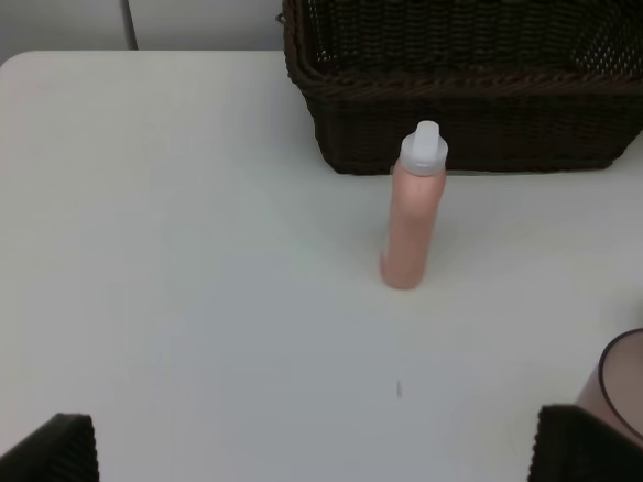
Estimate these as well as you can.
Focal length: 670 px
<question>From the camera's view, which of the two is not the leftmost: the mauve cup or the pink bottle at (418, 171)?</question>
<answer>the mauve cup</answer>
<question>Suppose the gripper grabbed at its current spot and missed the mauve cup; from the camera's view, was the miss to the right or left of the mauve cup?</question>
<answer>left</answer>
